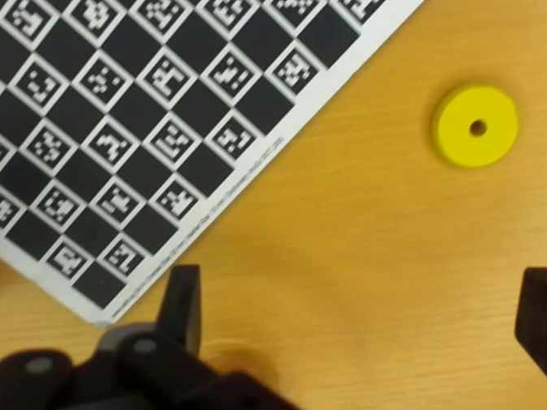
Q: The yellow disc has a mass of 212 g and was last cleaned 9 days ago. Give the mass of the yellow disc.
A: The yellow disc has a mass of 212 g.
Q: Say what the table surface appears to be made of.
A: The table surface appears to be made of wood.
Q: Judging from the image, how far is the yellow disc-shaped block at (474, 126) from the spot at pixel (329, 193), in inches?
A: About 3 inches apart.
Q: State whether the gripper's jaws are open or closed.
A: The gripper's jaws are open.
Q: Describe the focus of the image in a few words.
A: Slightly soft and blurry.
